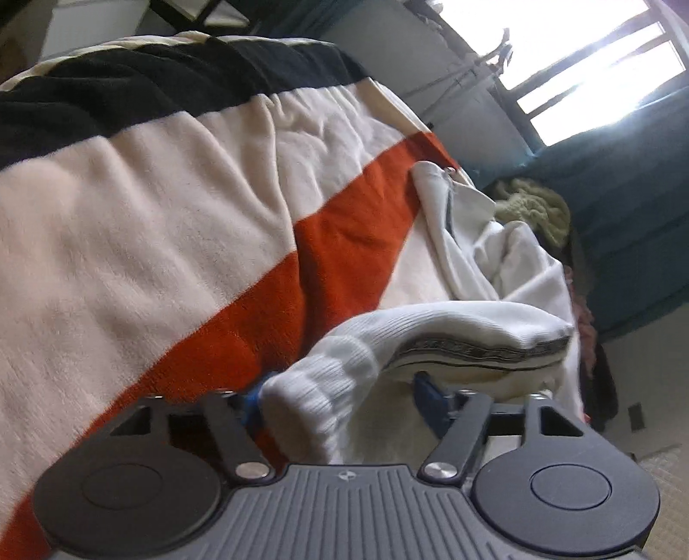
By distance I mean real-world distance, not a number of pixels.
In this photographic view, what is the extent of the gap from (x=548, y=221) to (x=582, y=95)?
0.811 m

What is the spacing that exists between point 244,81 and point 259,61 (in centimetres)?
5.7

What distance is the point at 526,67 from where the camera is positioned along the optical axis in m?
1.162

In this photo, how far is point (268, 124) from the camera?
21.7 centimetres

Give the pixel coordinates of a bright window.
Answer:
(594, 64)

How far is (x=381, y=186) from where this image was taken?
34.0cm

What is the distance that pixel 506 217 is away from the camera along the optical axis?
1.178 m

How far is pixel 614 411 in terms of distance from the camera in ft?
4.308

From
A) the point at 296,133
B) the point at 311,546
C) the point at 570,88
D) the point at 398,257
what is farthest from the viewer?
the point at 570,88

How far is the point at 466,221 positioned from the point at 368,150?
0.204 metres

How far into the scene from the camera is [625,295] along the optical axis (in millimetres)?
1479

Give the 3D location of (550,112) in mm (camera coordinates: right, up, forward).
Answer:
(1068, 996, 1245)

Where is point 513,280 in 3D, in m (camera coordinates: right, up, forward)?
(0.226, 0.027, 0.401)

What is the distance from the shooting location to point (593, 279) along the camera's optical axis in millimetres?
1377

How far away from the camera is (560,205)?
1.253 meters

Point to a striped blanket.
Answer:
(150, 224)

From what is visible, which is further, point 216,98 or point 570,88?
point 570,88

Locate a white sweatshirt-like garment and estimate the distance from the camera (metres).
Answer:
(508, 262), 0.414 metres

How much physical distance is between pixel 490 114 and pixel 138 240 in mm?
1660

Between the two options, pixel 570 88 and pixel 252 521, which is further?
pixel 570 88
